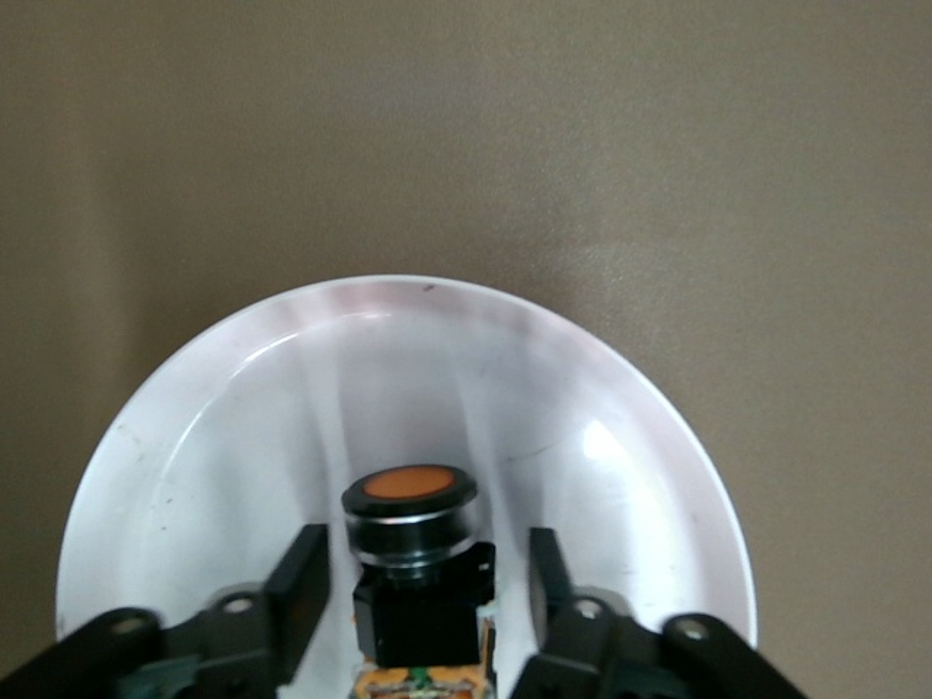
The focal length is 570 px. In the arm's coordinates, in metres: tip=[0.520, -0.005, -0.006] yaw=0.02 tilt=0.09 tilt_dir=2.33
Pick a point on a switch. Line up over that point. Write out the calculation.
Switch: pixel (424, 584)
Going straight down, the gripper lands at: (432, 557)
Gap right in the picture ≈ 0.002 m
Gap up in the picture ≈ 0.006 m (measured in the arm's xy plane; from this camera angle, the point appears below the landing spot)
Picture right, in the arm's axes = (cos(yaw), sin(yaw)) = (cos(0.02), sin(0.02)) = (1.000, 0.020)
Picture up, in the arm's axes = (-sin(yaw), cos(yaw)) = (-0.020, 1.000)
Move = gap right * picture right + gap up * picture up = 0.002 * (1.000, 0.020) + 0.006 * (-0.020, 1.000) = (0.002, 0.006) m
Goal = tip + move = (0.520, -0.005) + (0.002, 0.006) = (0.522, 0.001) m
Distance to move = sqrt(0.002^2 + 0.006^2) = 0.006 m
Already lined up (within 0.02 m)? 0.006 < 0.02, so yes
